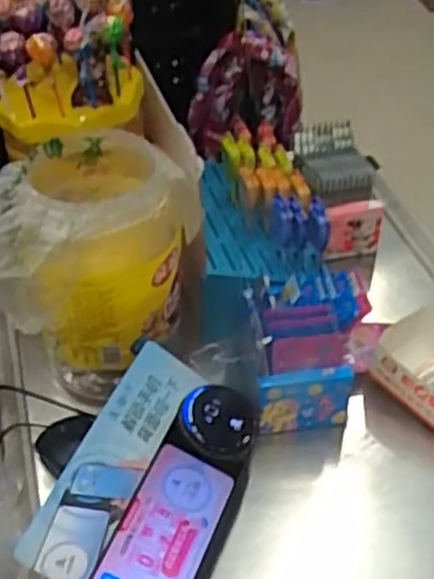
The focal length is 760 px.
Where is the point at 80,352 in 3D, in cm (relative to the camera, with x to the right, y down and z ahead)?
(-13.3, 6.2, 73.4)

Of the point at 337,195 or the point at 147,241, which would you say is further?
the point at 337,195

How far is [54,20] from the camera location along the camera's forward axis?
2.407ft

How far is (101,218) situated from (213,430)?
0.690ft

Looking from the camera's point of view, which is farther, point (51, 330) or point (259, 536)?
point (51, 330)

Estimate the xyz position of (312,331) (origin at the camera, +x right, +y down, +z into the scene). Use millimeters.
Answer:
(86, 39, 686)

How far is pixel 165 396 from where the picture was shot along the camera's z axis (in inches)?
27.13

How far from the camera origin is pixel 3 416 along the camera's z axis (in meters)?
0.759

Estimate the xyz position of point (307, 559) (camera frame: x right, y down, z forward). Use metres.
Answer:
(0.078, 0.230, 0.633)

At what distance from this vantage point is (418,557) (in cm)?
63.1

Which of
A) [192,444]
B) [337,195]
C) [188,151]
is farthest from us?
[337,195]

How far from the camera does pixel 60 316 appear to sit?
0.700m

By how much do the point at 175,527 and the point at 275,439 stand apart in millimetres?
175

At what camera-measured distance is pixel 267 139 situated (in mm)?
945

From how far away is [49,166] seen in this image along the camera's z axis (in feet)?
2.544

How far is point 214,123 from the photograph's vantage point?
3.378 feet

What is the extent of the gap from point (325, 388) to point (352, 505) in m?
0.109

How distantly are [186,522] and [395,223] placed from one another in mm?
521

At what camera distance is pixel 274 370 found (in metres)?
0.702

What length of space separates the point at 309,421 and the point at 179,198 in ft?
0.821

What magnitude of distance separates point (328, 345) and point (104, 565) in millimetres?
279

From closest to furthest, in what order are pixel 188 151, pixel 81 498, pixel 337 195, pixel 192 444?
1. pixel 81 498
2. pixel 192 444
3. pixel 188 151
4. pixel 337 195

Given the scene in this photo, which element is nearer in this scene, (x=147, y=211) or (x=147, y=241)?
(x=147, y=211)
